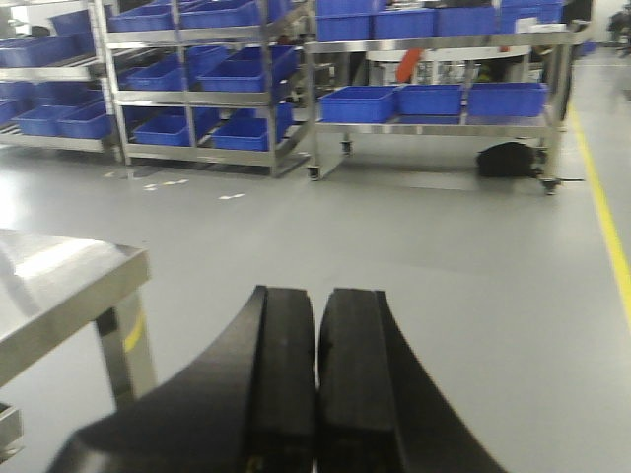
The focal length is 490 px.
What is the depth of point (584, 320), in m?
1.608
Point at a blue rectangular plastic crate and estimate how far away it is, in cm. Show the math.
Location: (415, 99)
Edges: (396, 100), (460, 100)
Span in pixels = 460 - 396 = 64 px
Real span ≈ 39.5 cm
Distance = focal length · real span / span in pixels = 490 · 39.5 / 64 = 302.4 cm
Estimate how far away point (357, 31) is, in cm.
281.0
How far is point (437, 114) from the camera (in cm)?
308.6
